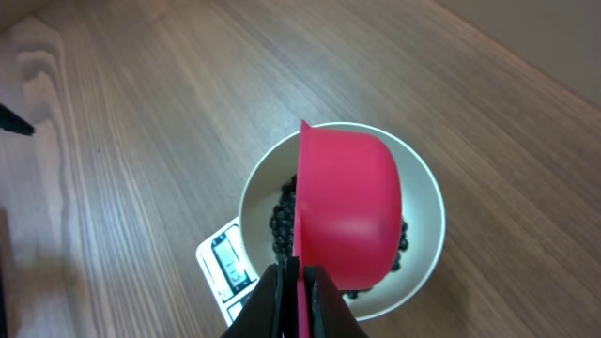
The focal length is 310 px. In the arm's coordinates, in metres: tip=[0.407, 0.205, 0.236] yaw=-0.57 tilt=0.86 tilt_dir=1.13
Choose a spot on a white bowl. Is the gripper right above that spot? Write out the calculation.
White bowl: pixel (377, 301)
Where the gripper would land: (296, 280)
Gap right in the picture ~ 0.037 m
Gap up in the picture ~ -0.005 m
Picture right, in the arm's axes = (cos(yaw), sin(yaw)) = (cos(-0.57), sin(-0.57)) = (0.842, -0.540)
Picture up, in the arm's axes = (-sin(yaw), cos(yaw)) = (0.540, 0.842)
Move = gap right * picture right + gap up * picture up = 0.037 * (0.842, -0.540) + (-0.005) * (0.540, 0.842) = (0.028, -0.024) m
New position = tip + move = (0.407, 0.205) + (0.028, -0.024) = (0.435, 0.181) m
Length of the move = sqrt(0.028**2 + (-0.024)**2) = 0.037 m
Lined up (within 0.02 m)? 0.037 >= 0.02, so no
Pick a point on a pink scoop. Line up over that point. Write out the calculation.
Pink scoop: pixel (347, 214)
Where the gripper would land: (296, 280)
Gap right in the picture ~ 0.018 m
Gap up in the picture ~ 0.028 m
Picture right, in the arm's axes = (cos(yaw), sin(yaw)) = (cos(-0.57), sin(-0.57)) = (0.842, -0.540)
Picture up, in the arm's axes = (-sin(yaw), cos(yaw)) = (0.540, 0.842)
Move = gap right * picture right + gap up * picture up = 0.018 * (0.842, -0.540) + 0.028 * (0.540, 0.842) = (0.030, 0.014) m
New position = tip + move = (0.407, 0.205) + (0.030, 0.014) = (0.437, 0.219) m
Length of the move = sqrt(0.030**2 + 0.014**2) = 0.033 m
Lined up to begin with (within 0.02 m)? 0.033 >= 0.02, so no
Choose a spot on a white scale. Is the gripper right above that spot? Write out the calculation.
White scale: pixel (232, 280)
Where the gripper would land: (296, 280)
Gap right in the picture ~ -0.109 m
Gap up in the picture ~ 0.017 m
Picture right, in the arm's axes = (cos(yaw), sin(yaw)) = (cos(-0.57), sin(-0.57)) = (0.842, -0.540)
Picture up, in the arm's axes = (-sin(yaw), cos(yaw)) = (0.540, 0.842)
Move = gap right * picture right + gap up * picture up = -0.109 * (0.842, -0.540) + 0.017 * (0.540, 0.842) = (-0.083, 0.073) m
New position = tip + move = (0.407, 0.205) + (-0.083, 0.073) = (0.324, 0.278) m
Length of the move = sqrt((-0.083)**2 + 0.073**2) = 0.111 m
Lined up (within 0.02 m)? 0.111 >= 0.02, so no
